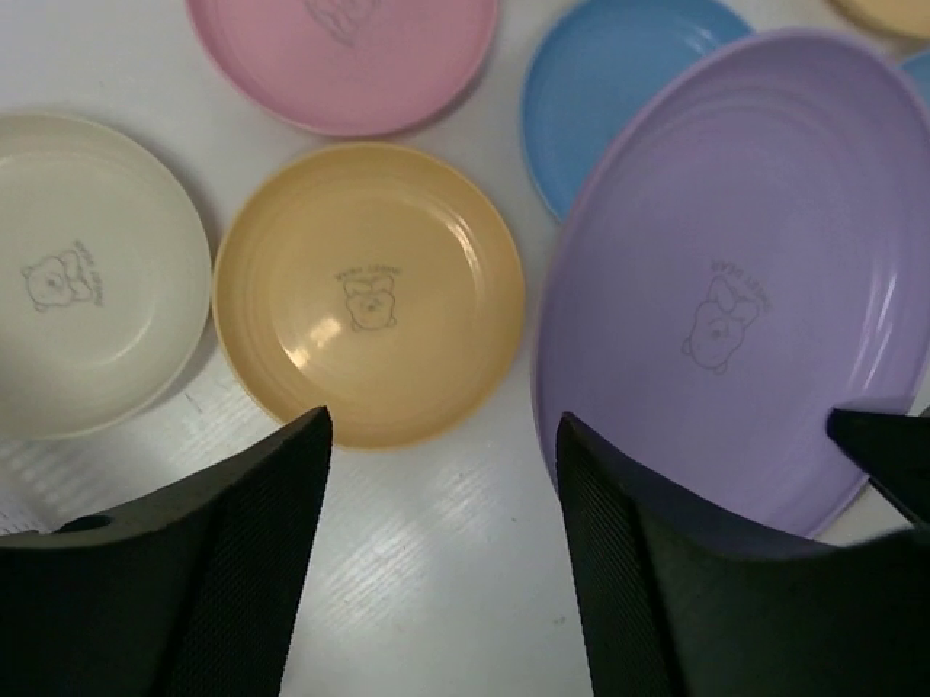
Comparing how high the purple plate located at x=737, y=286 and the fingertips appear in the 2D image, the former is higher.
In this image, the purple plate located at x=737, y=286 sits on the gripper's right.
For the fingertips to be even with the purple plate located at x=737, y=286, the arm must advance 7.2 centimeters.
